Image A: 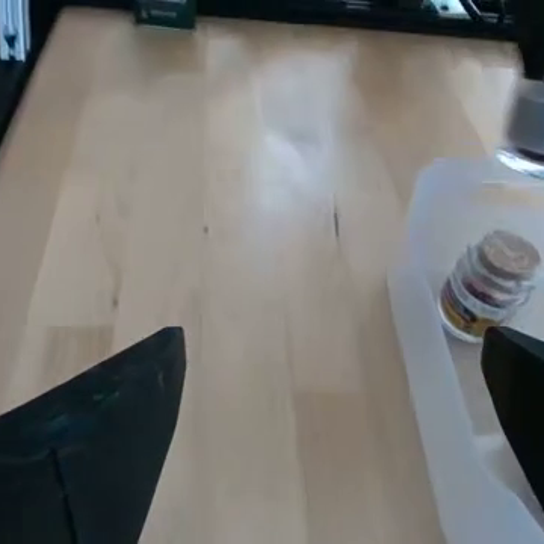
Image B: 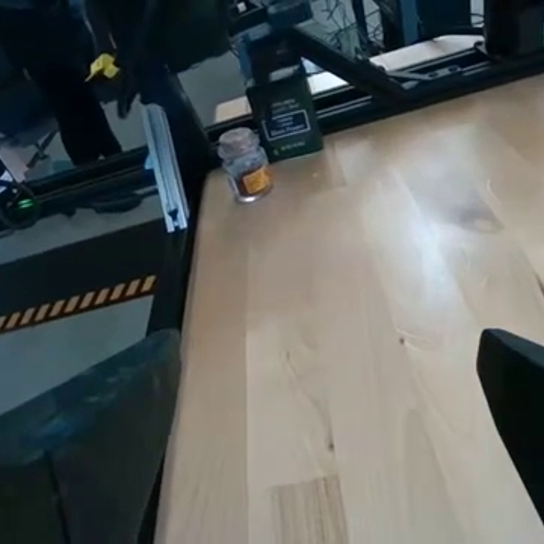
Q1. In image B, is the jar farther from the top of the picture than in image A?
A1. No

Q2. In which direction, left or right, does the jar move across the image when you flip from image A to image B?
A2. Left

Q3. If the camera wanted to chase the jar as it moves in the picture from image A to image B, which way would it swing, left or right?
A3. Left

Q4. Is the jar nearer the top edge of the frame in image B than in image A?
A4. Yes

